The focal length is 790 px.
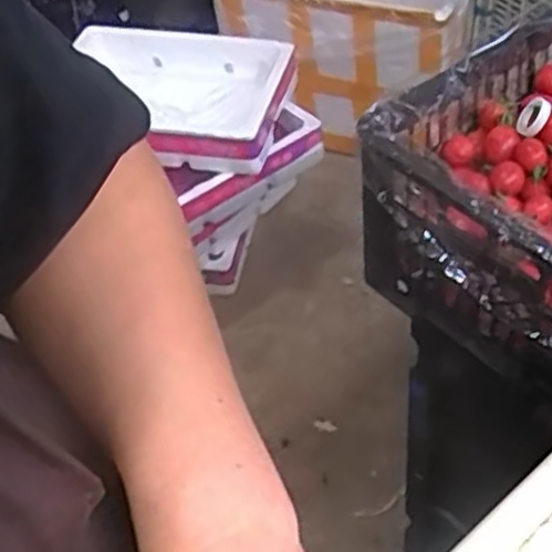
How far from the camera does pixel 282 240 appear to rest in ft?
5.269

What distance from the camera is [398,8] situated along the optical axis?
1.497 m

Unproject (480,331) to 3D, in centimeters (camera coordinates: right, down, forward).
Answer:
(17.7, 4.8, 66.5)

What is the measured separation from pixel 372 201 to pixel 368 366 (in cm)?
72.1

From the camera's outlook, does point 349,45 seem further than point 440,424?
Yes

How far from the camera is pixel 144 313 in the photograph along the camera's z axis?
33.8cm

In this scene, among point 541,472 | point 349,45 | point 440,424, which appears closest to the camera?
point 541,472

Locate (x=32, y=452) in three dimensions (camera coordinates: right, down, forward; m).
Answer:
(-0.061, 0.046, 0.213)

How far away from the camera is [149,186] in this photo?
0.379 metres

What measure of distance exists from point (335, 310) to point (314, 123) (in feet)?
1.116

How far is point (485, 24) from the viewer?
1.663 m

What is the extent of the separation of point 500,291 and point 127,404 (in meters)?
0.371

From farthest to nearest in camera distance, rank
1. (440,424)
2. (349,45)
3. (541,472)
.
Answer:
1. (349,45)
2. (440,424)
3. (541,472)

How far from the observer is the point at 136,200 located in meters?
0.365

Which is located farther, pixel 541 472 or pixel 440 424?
pixel 440 424

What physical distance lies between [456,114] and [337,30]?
94.9 centimetres

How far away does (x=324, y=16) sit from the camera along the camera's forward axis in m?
1.568

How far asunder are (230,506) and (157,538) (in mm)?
28

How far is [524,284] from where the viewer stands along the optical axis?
0.573 metres

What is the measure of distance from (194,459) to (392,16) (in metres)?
1.341

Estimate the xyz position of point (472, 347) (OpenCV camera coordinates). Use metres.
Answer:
(0.171, 0.063, 0.668)

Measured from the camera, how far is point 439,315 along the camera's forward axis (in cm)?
68.0
